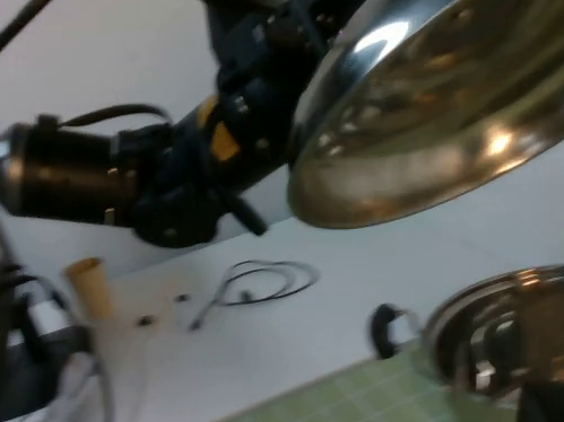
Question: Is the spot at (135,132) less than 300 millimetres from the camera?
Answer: no

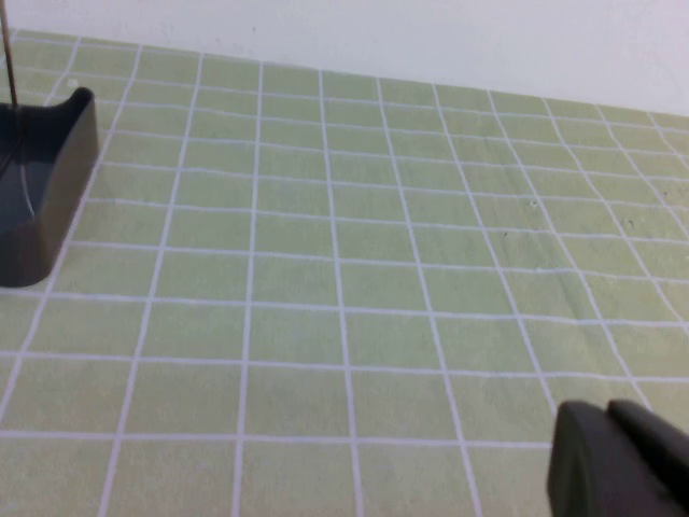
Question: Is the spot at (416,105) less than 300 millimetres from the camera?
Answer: no

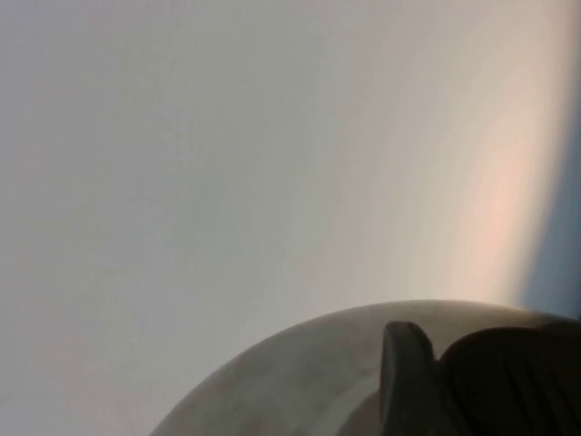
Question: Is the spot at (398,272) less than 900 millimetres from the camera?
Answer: yes

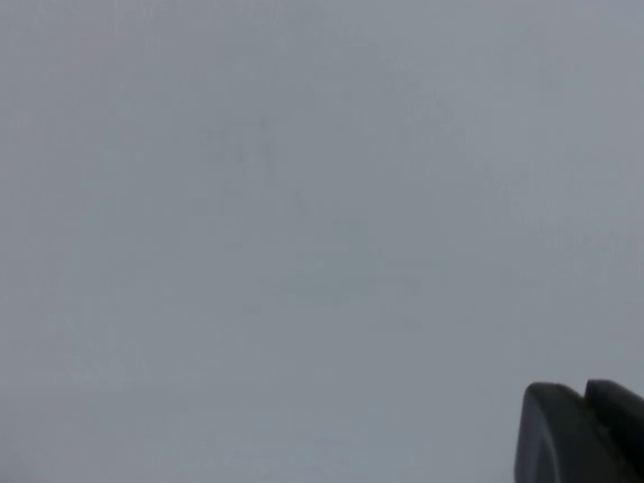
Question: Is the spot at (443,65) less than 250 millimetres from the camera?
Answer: no

